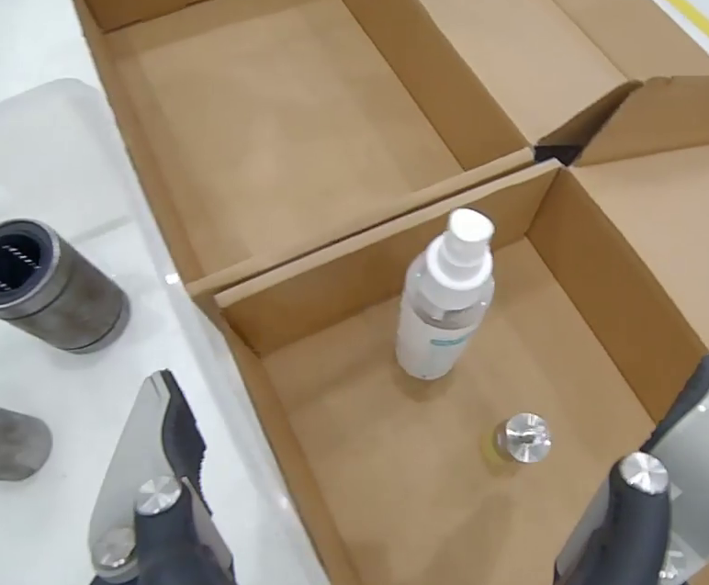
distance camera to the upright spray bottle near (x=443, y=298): 174 mm
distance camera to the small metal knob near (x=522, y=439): 202 mm
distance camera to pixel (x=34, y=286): 231 mm
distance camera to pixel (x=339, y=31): 401 mm
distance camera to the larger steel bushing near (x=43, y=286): 232 mm
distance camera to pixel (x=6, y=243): 250 mm
